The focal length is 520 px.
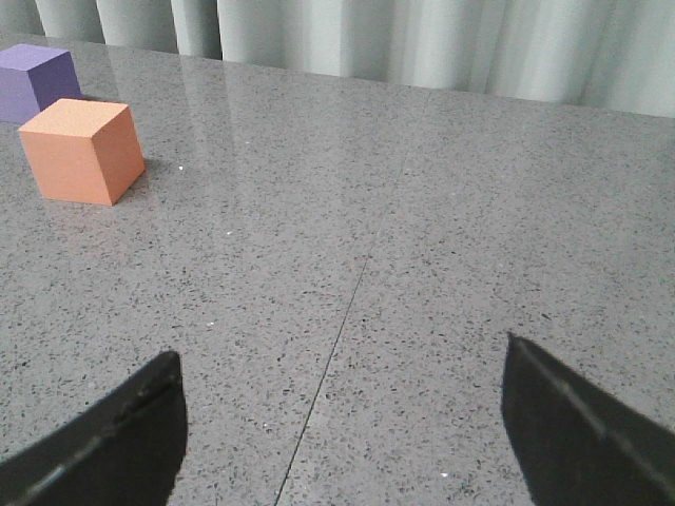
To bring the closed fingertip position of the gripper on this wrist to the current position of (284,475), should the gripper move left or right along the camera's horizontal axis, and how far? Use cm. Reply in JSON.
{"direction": "left", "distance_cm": 2.7}

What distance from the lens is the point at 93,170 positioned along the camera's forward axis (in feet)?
1.323

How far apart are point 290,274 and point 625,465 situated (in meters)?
0.301

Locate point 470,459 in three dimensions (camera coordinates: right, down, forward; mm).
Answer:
(68, 108, 260)

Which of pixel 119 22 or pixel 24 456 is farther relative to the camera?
pixel 119 22

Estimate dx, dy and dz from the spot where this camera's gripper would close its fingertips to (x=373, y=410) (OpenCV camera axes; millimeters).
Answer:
(18, 59, 163)

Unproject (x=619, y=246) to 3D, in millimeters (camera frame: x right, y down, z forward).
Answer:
(217, 4, 398)

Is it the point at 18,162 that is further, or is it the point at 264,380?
the point at 18,162

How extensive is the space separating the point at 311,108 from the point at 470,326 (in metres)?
0.342

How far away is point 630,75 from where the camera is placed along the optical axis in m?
0.606

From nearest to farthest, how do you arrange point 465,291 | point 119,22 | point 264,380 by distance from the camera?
point 264,380, point 465,291, point 119,22

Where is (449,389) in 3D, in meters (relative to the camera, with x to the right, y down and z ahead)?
(0.065, 0.083, 0.291)

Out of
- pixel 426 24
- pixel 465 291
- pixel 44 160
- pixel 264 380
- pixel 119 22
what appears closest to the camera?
pixel 264 380

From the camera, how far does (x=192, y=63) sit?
676 millimetres

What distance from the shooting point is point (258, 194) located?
0.441 meters

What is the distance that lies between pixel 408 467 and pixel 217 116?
1.374 feet

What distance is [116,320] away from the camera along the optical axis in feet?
1.065

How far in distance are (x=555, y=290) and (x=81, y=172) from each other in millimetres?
361

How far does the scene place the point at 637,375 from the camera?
30.3 centimetres

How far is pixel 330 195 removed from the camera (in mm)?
442

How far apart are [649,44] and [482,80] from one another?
0.180 metres

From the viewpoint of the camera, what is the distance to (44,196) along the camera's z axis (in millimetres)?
428

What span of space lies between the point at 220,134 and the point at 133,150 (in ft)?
0.336

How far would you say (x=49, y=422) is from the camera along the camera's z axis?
270 millimetres

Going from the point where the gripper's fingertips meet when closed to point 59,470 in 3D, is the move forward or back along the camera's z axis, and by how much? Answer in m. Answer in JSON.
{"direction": "back", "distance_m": 0.046}

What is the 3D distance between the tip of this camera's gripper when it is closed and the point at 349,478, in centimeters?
15.7
